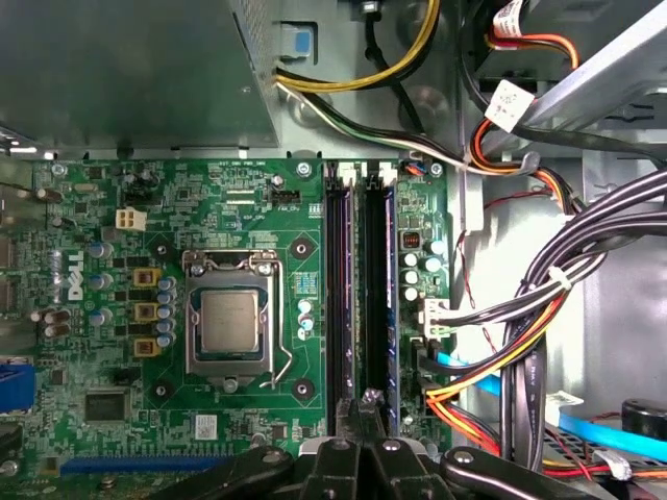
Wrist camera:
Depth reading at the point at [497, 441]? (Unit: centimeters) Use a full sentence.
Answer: The camera depth at the point at [497, 441] is 17.8 cm.
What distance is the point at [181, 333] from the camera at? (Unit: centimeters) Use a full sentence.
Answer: The camera is separated from the point at [181, 333] by 21.9 cm.
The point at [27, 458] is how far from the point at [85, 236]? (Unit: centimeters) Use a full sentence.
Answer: distance from the point at [85, 236] to the point at [27, 458] is roughly 12.1 cm
